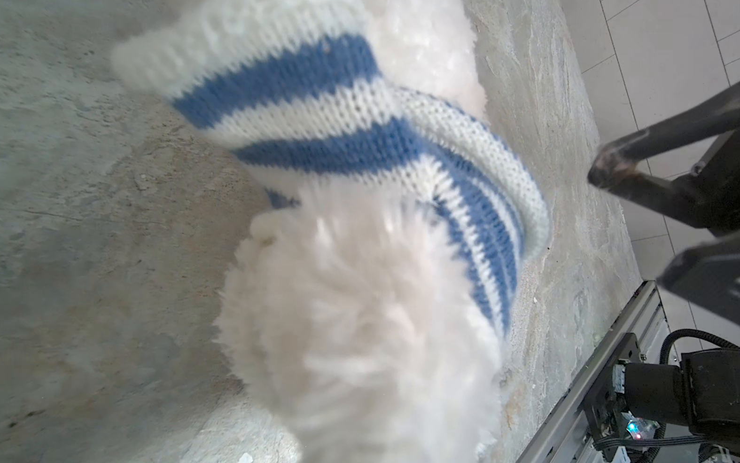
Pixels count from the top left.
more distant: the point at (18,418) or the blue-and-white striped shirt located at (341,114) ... point at (18,418)
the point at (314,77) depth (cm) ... 6.4
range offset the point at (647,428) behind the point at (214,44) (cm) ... 31.3
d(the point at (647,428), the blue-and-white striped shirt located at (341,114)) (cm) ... 54.6
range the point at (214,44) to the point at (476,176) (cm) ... 6.9
